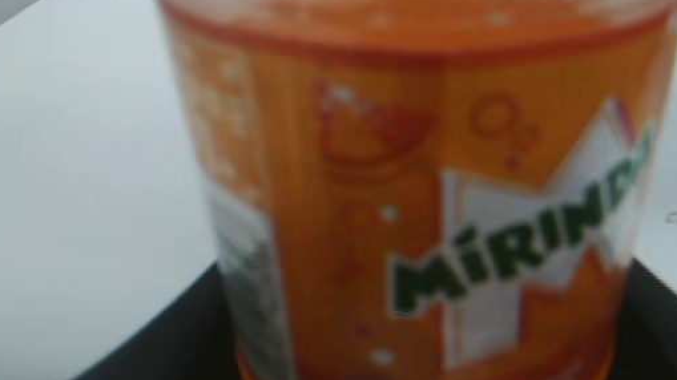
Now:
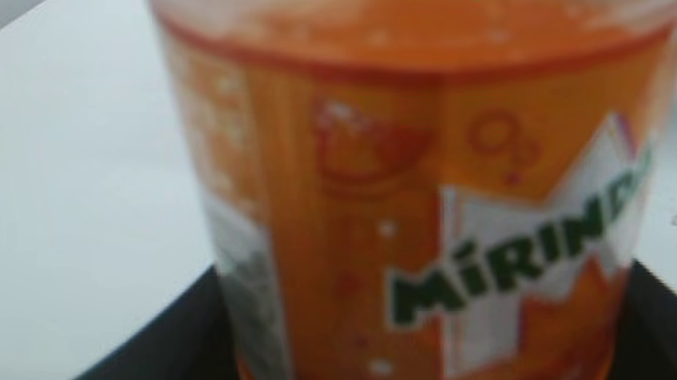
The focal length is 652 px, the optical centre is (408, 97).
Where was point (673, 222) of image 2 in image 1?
[668, 219]
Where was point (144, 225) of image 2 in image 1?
[142, 224]
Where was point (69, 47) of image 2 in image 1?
[67, 45]
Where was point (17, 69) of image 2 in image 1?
[15, 68]
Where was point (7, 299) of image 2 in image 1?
[5, 299]
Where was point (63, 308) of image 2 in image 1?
[61, 308]
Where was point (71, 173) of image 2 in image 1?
[69, 172]
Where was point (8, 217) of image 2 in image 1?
[6, 216]
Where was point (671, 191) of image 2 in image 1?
[667, 190]
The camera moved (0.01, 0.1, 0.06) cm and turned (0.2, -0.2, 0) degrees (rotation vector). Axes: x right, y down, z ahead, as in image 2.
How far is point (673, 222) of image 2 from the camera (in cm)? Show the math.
Match in image 1: (668, 219)
Lens distortion: small
Without the rotation = (668, 219) rotated by (-0.2, 0.2, 0) degrees = (671, 222)
Shift in x = 671 - 673 = -2 px, too small to triangulate
Depth ~ 27.2 cm
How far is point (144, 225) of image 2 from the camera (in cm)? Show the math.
Match in image 1: (142, 224)
Lens distortion: small
Without the rotation = (142, 224) rotated by (-0.2, 0.2, 0) degrees = (144, 226)
Shift in y = 226 - 225 = 1 px, too small to triangulate
Depth ~ 26.6 cm
